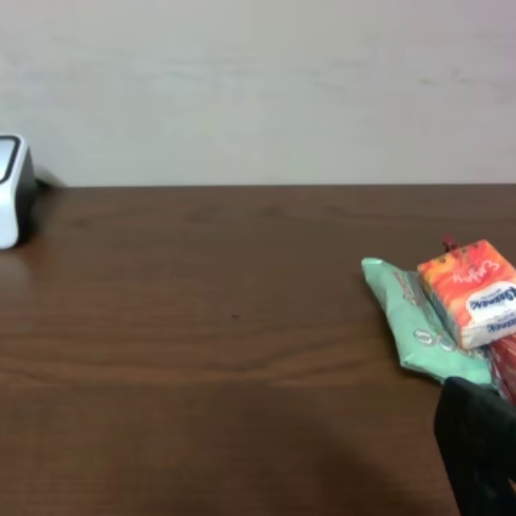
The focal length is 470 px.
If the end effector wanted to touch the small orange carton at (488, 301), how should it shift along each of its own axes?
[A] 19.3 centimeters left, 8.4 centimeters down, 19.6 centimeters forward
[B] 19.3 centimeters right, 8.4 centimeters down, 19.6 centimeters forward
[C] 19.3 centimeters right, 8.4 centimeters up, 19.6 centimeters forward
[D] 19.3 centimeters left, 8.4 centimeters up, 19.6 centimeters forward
B
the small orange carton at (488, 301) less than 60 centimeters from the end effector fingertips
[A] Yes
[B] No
A
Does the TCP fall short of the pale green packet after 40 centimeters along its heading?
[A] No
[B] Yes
A
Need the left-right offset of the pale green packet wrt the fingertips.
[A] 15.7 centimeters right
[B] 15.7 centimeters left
A
